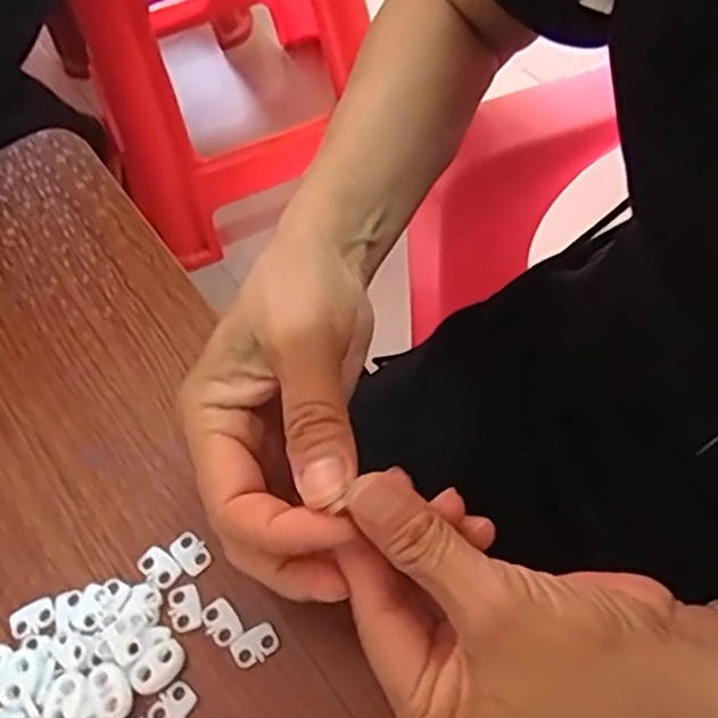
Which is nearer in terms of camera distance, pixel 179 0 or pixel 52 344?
pixel 52 344

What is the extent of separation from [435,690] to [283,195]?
3.186ft

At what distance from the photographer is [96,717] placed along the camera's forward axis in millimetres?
278

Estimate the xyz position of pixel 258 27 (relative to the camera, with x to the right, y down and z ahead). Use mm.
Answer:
(-168, -555, 1271)

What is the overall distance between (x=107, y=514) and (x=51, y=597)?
41 millimetres

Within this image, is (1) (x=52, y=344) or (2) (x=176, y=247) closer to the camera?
(1) (x=52, y=344)

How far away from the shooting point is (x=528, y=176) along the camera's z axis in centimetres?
48.4

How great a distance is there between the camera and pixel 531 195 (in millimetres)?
500

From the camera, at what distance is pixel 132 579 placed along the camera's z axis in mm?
310

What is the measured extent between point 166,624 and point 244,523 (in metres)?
0.098

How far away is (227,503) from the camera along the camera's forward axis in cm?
23.7

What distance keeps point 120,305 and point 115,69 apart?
63.4cm

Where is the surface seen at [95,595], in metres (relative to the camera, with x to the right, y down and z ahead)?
(-0.111, 0.100, 0.306)

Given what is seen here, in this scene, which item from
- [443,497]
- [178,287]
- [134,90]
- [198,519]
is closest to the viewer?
[443,497]

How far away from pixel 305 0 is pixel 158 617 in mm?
1105

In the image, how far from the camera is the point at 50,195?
0.438 meters

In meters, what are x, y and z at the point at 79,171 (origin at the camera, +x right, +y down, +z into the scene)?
(-0.165, -0.110, 0.444)

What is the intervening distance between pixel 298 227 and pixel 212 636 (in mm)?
168

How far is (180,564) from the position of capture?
310 mm

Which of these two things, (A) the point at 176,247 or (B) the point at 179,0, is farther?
(B) the point at 179,0

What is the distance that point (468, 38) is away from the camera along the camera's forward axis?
392 millimetres

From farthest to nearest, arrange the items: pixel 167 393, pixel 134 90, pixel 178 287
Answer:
1. pixel 134 90
2. pixel 178 287
3. pixel 167 393

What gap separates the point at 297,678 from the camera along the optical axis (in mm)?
282
